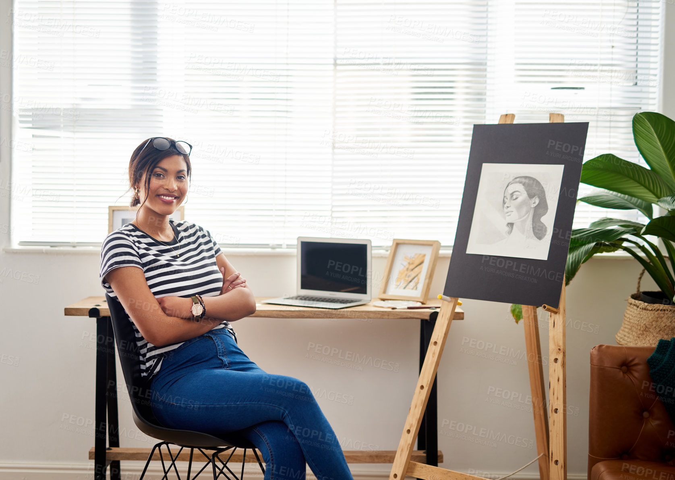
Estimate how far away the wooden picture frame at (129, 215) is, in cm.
211.3
